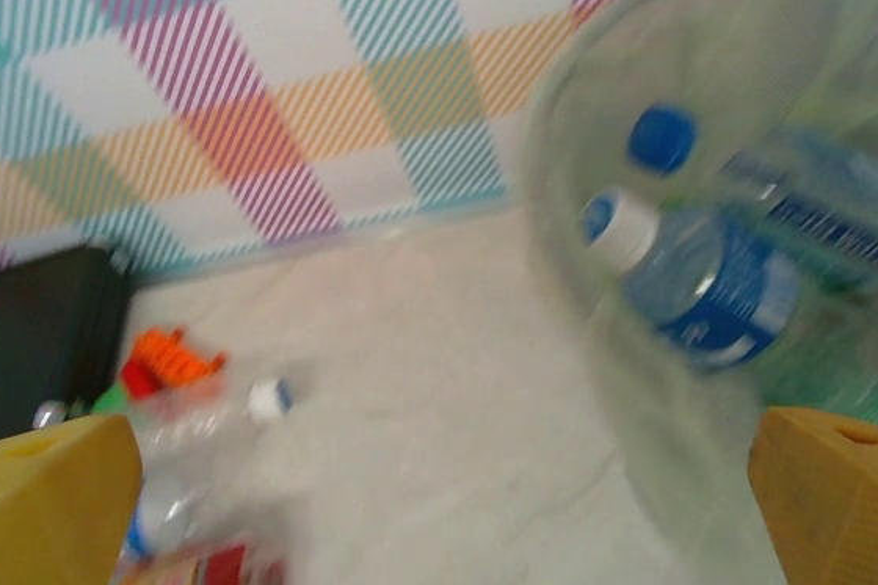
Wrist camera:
(1) If the photo were flipped upside down, which of the blue-capped bottle at (731, 301) or the blue cap at (665, 132) would end up nearer the top edge?
Solution: the blue-capped bottle
(2) After a horizontal flip of this frame, like a selfie preview, where would the blue cap at (665, 132) appear: right or left?
Solution: left
(3) If I flick the blue-capped bottle at (731, 301) sideways toward whichever left-or-right border of the image is farthest, does it go right or left?
Solution: left
